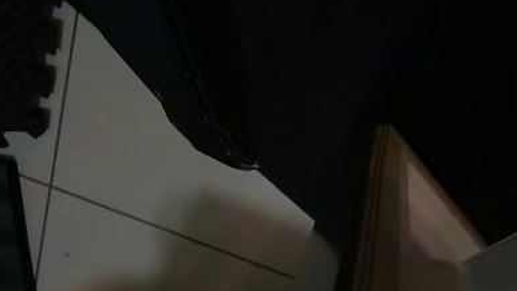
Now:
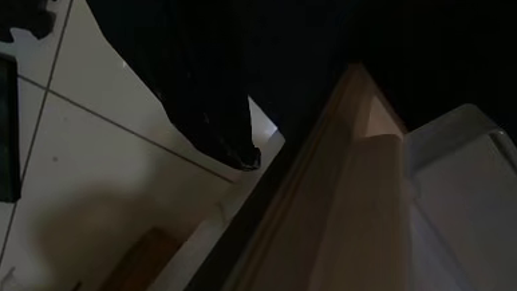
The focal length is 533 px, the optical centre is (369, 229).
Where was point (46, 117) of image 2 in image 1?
[52, 213]
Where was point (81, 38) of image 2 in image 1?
[78, 131]
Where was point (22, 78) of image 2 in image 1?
[23, 177]
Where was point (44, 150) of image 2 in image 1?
[55, 246]
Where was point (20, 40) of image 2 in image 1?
[16, 143]
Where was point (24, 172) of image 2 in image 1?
[37, 270]
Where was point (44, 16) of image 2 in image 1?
[39, 113]
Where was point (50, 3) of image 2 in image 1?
[42, 100]
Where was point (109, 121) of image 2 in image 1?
[117, 211]
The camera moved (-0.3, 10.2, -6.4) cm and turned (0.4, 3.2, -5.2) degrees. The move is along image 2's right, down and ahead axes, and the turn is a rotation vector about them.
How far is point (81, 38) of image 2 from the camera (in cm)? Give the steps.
In image 1: (78, 131)
Lens distortion: small
Without the rotation = (78, 131) rotated by (-0.4, -3.2, 5.2) degrees = (49, 104)
Disparity in y = 104 - 38 = 66 px
Pixels from centre = 104 - 229 = -125 px
Depth = (focal length · move down - pixels from centre · move ahead) / disparity = (533 · 10.2 - (-125) · (-6.4)) / 66 = (5436.6 - 800) / 66 = 4636.6 / 66 = 70.3 cm
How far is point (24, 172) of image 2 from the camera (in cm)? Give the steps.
In image 1: (37, 270)
Lens distortion: small
Without the rotation = (37, 270) rotated by (-0.4, -3.2, 5.2) degrees = (-9, 243)
Disparity in y = 243 - 172 = 71 px
Pixels from centre = 243 - 229 = 14 px
Depth = (focal length · move down - pixels from centre · move ahead) / disparity = (533 · 10.2 - 14 · (-6.4)) / 71 = (5436.6 - (-89.6)) / 71 = 5526.2 / 71 = 77.8 cm
